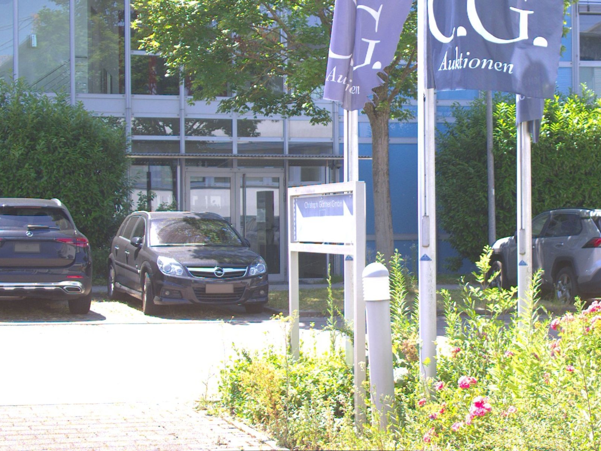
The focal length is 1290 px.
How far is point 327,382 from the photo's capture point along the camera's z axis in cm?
903

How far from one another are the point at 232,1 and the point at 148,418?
11514 mm

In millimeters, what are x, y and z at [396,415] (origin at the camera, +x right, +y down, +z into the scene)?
(575, 1133, 7716)

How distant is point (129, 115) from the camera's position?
28190 mm

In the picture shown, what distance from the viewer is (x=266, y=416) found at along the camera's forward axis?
28.8 feet

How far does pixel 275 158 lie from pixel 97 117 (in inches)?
189

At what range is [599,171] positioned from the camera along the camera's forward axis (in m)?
26.5

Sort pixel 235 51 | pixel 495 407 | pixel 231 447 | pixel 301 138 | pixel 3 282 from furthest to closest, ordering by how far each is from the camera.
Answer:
pixel 301 138 → pixel 235 51 → pixel 3 282 → pixel 231 447 → pixel 495 407

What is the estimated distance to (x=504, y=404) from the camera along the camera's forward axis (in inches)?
280

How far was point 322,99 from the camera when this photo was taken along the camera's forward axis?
78.5ft

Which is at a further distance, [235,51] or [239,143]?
[239,143]

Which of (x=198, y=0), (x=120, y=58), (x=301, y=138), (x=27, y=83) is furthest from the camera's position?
(x=120, y=58)

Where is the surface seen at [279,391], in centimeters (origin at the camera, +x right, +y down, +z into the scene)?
(-14, 108, 847)

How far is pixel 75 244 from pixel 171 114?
11.3 meters

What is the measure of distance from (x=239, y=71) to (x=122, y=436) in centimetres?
1528

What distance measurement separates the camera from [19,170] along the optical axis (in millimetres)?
23234

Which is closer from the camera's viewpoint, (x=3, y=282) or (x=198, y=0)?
(x=3, y=282)

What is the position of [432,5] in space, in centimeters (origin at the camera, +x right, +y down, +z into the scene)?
(86, -142, 835)

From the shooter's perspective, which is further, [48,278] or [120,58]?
[120,58]

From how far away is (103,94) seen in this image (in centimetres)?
2799

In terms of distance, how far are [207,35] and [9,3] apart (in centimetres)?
1003

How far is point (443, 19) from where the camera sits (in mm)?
8308

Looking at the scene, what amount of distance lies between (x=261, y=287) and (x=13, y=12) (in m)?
13.9
